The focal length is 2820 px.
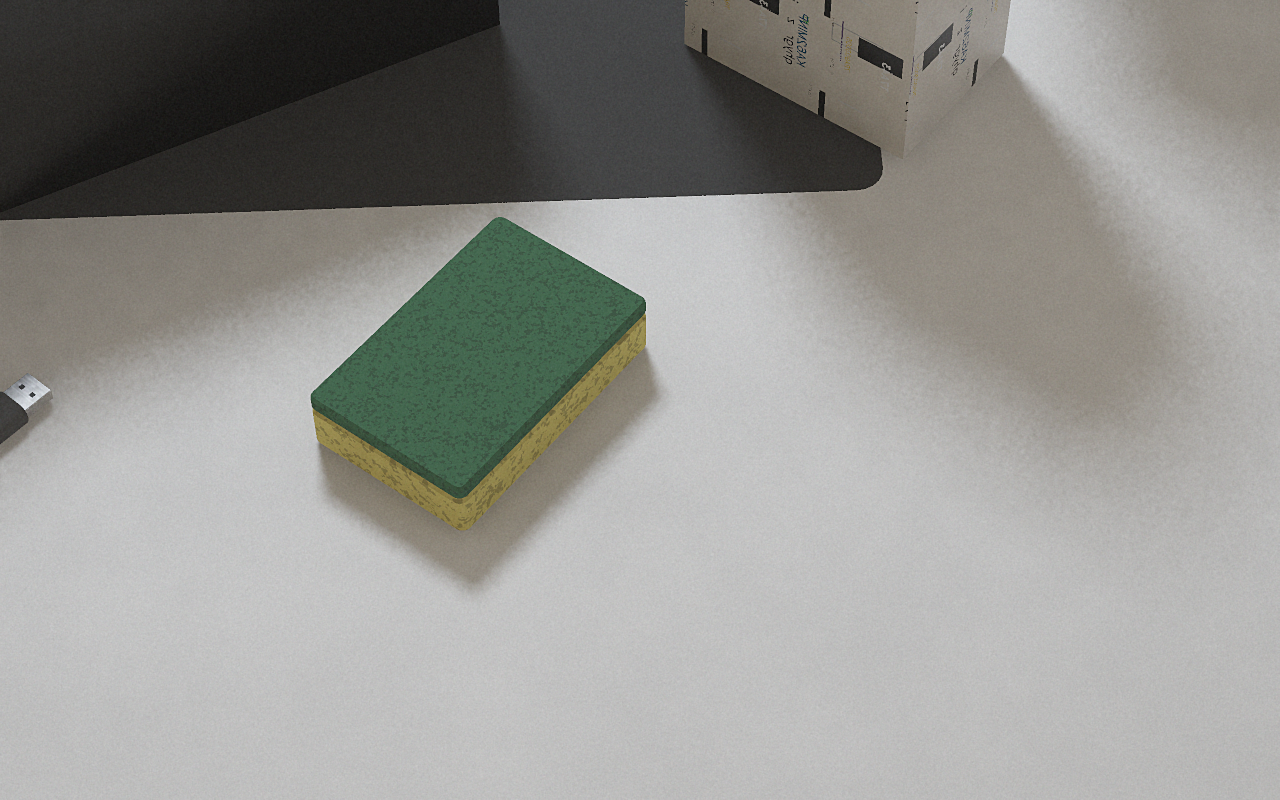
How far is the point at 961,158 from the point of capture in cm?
103.7

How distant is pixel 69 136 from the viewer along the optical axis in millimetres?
1012

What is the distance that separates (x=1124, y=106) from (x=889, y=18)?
0.116m

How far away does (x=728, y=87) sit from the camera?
41.70 inches

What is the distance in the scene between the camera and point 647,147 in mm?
1041

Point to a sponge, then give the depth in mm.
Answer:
(479, 372), 944 mm

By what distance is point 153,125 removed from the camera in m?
1.029

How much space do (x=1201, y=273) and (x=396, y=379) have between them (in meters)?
0.290

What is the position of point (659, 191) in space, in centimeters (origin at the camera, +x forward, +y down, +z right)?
(102.7, -7.6, 0.7)

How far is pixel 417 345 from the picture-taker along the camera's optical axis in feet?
3.121

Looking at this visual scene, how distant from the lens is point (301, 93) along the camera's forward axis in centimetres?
105.5

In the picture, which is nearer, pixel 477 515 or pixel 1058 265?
pixel 477 515

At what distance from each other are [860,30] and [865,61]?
14 mm

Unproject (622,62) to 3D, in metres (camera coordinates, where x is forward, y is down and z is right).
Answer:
(1.068, -0.128, -0.007)

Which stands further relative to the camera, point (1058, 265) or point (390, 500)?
point (1058, 265)

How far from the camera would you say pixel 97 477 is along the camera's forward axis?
94.9 cm

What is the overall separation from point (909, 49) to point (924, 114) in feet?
0.145

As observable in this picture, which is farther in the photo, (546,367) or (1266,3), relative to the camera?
(1266,3)
